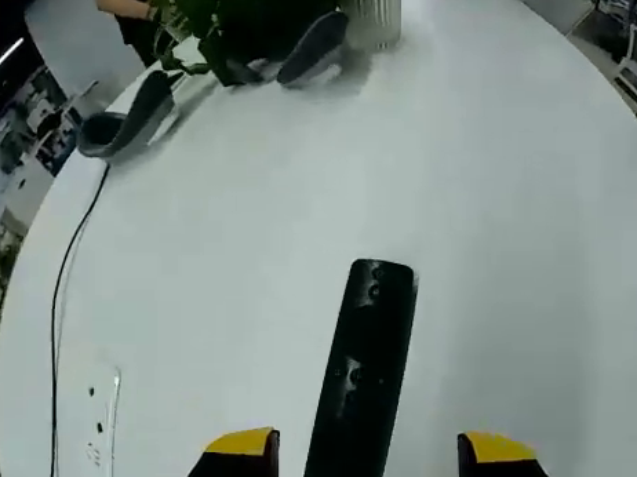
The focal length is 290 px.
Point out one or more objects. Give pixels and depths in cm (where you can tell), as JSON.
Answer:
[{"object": "long black remote control", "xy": [360, 386], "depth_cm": 13.3}, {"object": "black cable", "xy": [54, 348]}, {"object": "white table", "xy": [523, 210], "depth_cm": 17.6}, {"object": "power strip", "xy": [98, 417]}]

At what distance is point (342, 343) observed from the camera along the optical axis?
5.82 inches

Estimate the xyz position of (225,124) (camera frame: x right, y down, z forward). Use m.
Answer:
(-0.111, -0.134, 0.310)

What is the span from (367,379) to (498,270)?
4.21 inches

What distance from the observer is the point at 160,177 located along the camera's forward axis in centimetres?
29.3

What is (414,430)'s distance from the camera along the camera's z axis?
0.124 meters

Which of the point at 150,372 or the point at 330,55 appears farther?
the point at 330,55

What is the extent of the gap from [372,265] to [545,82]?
0.375 meters

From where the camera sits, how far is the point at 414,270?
0.561ft

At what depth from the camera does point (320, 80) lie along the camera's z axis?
0.310 m

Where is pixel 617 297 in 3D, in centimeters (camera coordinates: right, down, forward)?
(21.1, 3.1, 12.3)

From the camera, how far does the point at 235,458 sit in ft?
0.240

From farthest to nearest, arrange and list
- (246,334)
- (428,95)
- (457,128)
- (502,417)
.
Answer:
(428,95) > (457,128) > (246,334) > (502,417)

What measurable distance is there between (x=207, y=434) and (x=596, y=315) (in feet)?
0.899

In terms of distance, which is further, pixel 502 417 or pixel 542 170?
pixel 542 170

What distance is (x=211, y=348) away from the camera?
177 millimetres

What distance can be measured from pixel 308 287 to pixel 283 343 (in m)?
0.039

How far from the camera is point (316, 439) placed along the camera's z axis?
0.126 m
